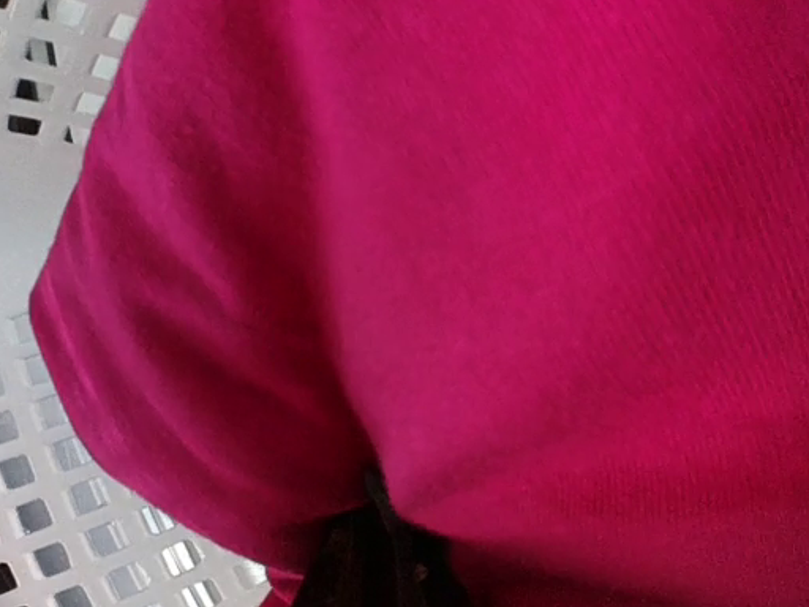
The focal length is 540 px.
What do the fingertips have to move, sideways, up/down and forward/back, to reach the magenta garment at <547, 163>? Give it in centimeters.
Answer: right 1.3, up 7.6 and back 2.0
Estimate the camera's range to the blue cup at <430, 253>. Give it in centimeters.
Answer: No blue cup in view
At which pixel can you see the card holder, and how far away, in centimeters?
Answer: Not found
